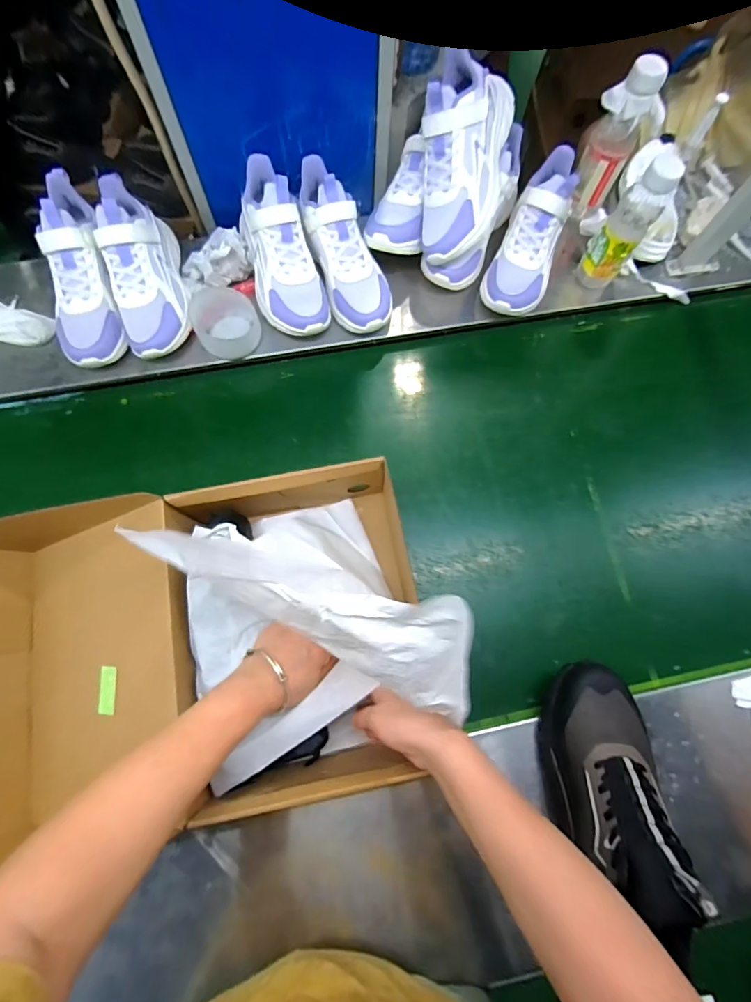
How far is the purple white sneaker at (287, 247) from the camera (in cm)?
62.4
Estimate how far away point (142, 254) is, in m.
0.576
